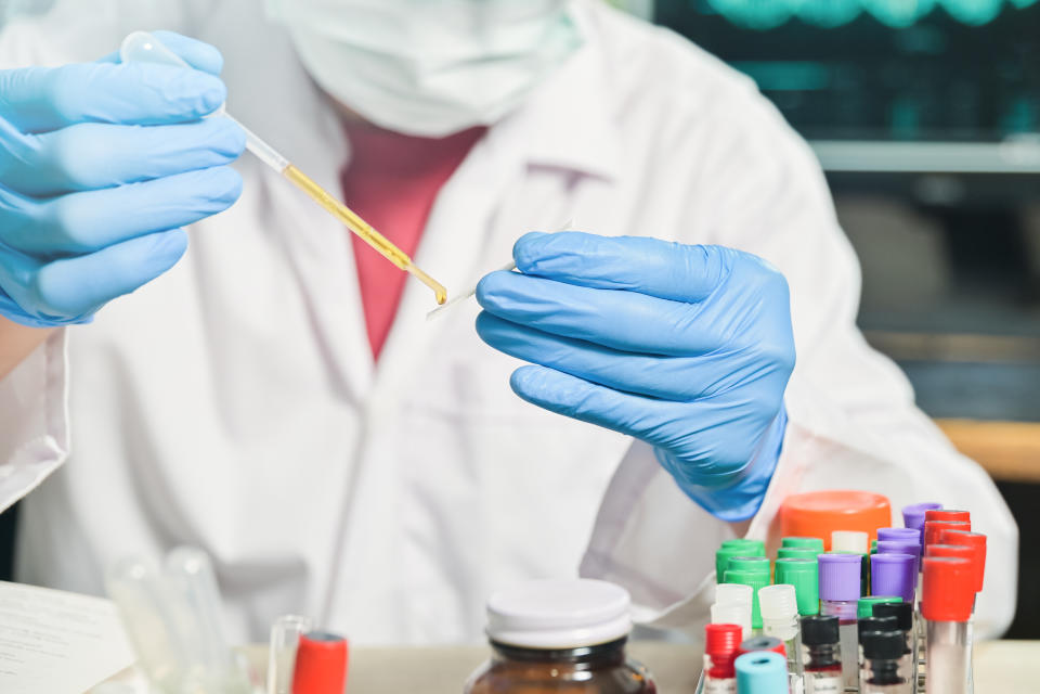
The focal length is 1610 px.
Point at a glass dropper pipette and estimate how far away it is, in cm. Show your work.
Position in the image: (285, 168)
Edge pixels: (126, 38), (444, 298)
Apparent size = sqrt((444 - 126)^2 + (298 - 38)^2) = 411 px
Physical size: about 18.1 cm
Distance = focal length * physical size / apparent size = 1610 * 18.1 / 411 = 70.9 cm
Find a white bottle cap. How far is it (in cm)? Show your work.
Position in the image: (559, 614)
Edge pixels: (488, 617), (628, 611)
Apparent size = sqrt((628 - 488)^2 + (617 - 611)^2) = 140 px
Physical size: about 5.0 cm
Distance = focal length * physical size / apparent size = 1610 * 5.0 / 140 = 57.5 cm
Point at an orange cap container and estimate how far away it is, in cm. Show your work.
Position in the image: (834, 514)
Edge pixels: (780, 517), (891, 511)
Apparent size = sqrt((891 - 780)^2 + (517 - 511)^2) = 111 px
Physical size: about 4.7 cm
Distance = focal length * physical size / apparent size = 1610 * 4.7 / 111 = 68.2 cm
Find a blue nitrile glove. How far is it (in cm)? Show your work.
Position in the image: (654, 351)
Edge pixels: (492, 273), (782, 429)
Apparent size = sqrt((782 - 492)^2 + (429 - 273)^2) = 329 px
Physical size: about 14.3 cm
Distance = focal length * physical size / apparent size = 1610 * 14.3 / 329 = 70.0 cm
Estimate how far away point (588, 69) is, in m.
1.017
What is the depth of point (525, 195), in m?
0.968
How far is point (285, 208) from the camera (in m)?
0.935
